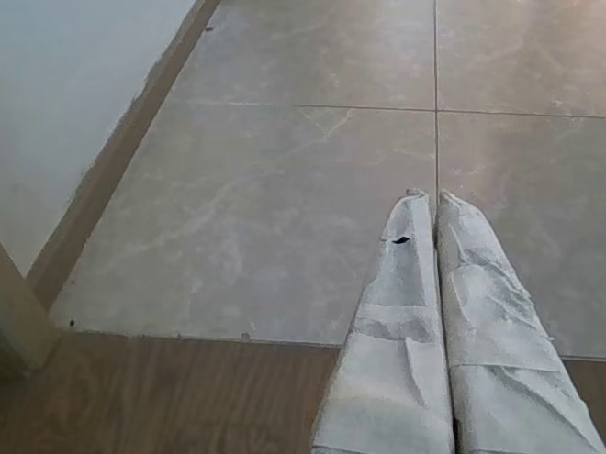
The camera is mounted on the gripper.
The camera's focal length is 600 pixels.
**Question:** If I'm looking through this camera, how far away is the spot at pixel (487, 16), in cm? Reply in plain English.
**Answer:** I'd estimate 163.6 centimeters.

**Question:** how far is the spot at pixel (187, 283) from the spot at pixel (108, 61) in real life
I need it in cm. Reply in plain English.
**Answer:** About 48.2 centimeters, straight-line.

**Question:** How far does the spot at pixel (65, 27) lie from the point of view of this shot, in cm? Reply in plain English.
**Answer:** It's roughly 104.9 centimeters from the lens.

**Question:** So how far away from us is the spot at pixel (108, 61) in this picture, in cm? Reply in plain English.
**Answer:** About 120.0 centimeters from the camera.

